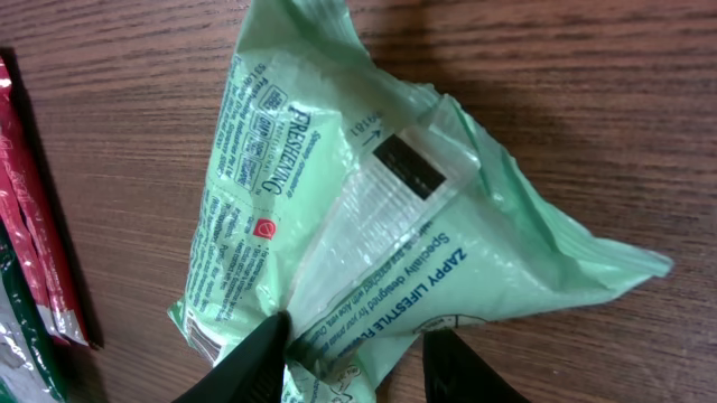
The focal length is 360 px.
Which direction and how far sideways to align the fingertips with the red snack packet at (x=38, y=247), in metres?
0.147 m to the left
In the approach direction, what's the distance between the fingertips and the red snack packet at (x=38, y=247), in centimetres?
6.9 cm
